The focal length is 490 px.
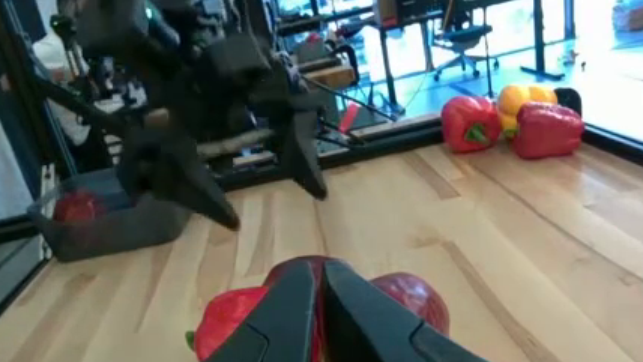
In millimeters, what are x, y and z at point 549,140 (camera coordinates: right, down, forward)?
(278, -49, 627)

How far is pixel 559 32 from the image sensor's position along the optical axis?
14.207 ft

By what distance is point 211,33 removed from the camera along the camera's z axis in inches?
17.74

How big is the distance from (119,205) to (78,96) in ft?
0.589

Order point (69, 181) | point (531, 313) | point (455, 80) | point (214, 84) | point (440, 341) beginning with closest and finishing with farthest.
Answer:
point (440, 341) < point (531, 313) < point (214, 84) < point (69, 181) < point (455, 80)

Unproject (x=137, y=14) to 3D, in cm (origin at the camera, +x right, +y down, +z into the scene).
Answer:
(-14.0, -12.7, 36.5)

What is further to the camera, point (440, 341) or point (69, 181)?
point (69, 181)

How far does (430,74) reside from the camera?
418.2cm

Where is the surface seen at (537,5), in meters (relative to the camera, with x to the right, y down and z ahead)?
(1.721, -1.407, 4.137)

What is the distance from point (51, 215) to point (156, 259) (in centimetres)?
17.6

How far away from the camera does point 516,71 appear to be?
428.0 cm

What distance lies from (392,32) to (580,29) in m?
1.667

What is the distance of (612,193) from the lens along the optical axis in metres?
0.512

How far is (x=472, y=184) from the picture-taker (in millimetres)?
606

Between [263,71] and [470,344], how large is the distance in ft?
0.833

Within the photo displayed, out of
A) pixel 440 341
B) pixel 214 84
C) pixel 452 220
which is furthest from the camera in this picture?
pixel 452 220

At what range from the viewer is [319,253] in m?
0.514

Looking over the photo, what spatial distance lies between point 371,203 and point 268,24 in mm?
277

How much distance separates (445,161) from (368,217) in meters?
0.183

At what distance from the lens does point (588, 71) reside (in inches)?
176.76

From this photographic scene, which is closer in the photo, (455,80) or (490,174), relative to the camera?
(490,174)

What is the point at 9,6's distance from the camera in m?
0.634

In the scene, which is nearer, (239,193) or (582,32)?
(239,193)
